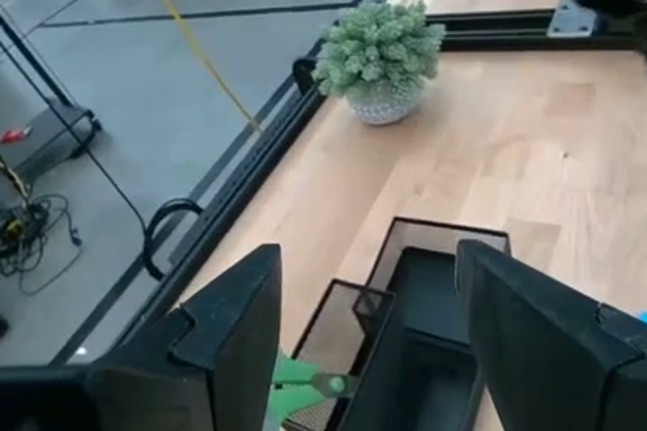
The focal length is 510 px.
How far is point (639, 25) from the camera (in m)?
0.243
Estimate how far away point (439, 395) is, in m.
0.384
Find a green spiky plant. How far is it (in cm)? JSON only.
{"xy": [377, 56], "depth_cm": 57.1}
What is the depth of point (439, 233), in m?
0.455
